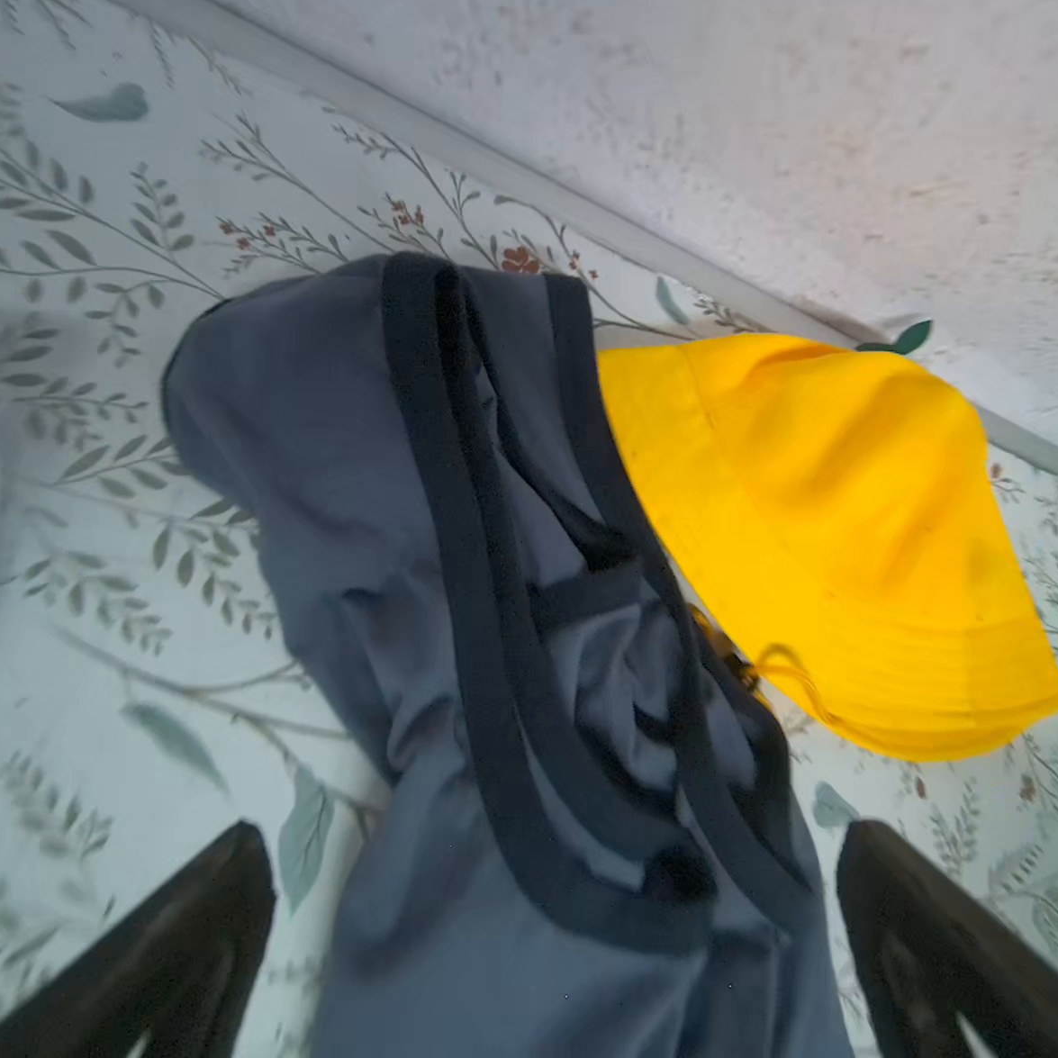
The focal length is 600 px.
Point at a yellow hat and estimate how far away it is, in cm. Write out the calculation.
Pixel: (805, 456)
Edges: (766, 334), (905, 757)
Span in pixels = sqrt((905 - 766)^2 + (757 - 334)^2) = 445 px
Real span: about 19.0 cm
Depth = focal length * real span / span in pixels = 600 * 19.0 / 445 = 25.6 cm
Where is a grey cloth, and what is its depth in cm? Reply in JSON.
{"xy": [583, 906], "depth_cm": 19.3}
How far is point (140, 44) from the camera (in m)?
0.209
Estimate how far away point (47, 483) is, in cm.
17.9
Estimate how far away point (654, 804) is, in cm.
21.0
